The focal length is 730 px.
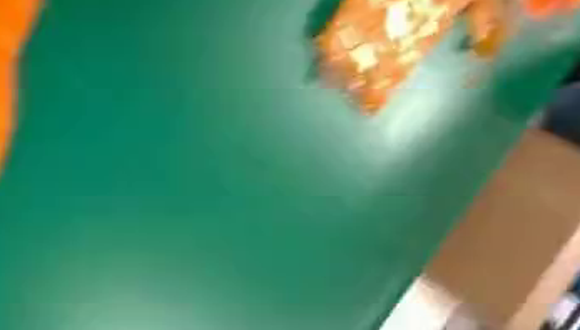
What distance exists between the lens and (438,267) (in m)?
0.89

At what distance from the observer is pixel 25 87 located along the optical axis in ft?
1.06

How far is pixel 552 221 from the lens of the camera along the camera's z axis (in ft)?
2.81

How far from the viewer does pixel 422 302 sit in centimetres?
90.0
